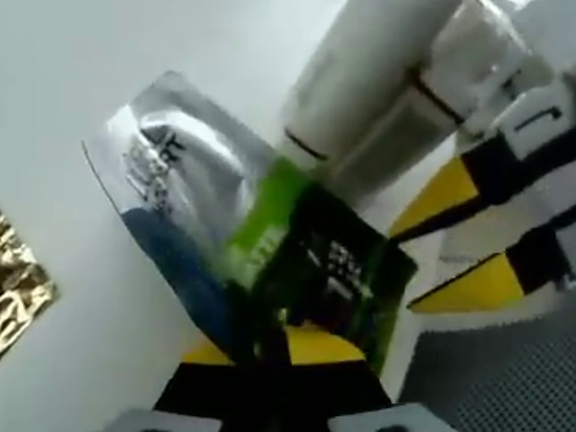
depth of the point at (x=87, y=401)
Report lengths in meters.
0.088 m.

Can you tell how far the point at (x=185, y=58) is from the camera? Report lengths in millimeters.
179 mm.

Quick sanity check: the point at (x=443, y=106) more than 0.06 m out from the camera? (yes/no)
Yes.

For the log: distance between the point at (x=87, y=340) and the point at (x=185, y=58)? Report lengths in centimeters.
16.3 cm.

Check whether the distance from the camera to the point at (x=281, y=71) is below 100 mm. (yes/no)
No.

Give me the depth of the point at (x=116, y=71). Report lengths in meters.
0.153 m.

